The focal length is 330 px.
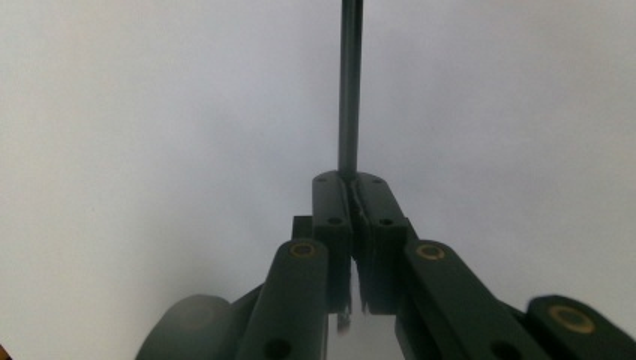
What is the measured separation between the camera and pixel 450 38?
131mm

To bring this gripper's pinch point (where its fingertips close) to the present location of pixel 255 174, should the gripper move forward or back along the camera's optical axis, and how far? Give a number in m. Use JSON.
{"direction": "forward", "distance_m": 0.035}

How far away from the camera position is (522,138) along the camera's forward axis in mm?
126

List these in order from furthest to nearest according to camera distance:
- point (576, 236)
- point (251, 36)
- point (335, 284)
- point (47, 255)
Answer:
point (47, 255) → point (251, 36) → point (576, 236) → point (335, 284)

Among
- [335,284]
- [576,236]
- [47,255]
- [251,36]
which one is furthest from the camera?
[47,255]

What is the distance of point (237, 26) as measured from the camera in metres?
0.149

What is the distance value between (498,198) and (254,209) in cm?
10.2

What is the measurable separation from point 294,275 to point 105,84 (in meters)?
0.158

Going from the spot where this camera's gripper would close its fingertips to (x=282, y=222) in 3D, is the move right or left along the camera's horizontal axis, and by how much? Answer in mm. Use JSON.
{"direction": "left", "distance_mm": 24}

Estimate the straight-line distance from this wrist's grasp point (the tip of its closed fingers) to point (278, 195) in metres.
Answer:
0.042

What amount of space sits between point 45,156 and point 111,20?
0.260ft

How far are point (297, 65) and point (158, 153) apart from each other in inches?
3.13

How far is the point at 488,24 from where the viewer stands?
128 mm

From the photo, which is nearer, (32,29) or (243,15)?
(243,15)

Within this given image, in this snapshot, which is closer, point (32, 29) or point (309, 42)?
point (309, 42)

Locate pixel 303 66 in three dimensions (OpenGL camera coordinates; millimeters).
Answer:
(-6, 49, -143)

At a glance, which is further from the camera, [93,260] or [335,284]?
[93,260]

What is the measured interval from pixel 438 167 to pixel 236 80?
0.097 meters

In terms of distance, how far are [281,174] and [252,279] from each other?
5.0 centimetres

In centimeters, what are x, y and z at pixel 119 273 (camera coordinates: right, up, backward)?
(-9.9, -4.7, -16.1)

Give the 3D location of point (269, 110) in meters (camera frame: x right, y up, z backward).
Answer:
(-0.022, 0.031, -0.146)

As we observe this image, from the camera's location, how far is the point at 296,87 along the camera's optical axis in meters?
0.144

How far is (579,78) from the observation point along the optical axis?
12.2 cm

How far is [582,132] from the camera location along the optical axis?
122mm

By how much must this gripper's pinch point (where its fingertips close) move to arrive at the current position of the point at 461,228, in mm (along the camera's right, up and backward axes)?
(49, -13, -18)

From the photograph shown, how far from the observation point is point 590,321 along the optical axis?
5.1cm

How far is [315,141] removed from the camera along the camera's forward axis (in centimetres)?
14.2
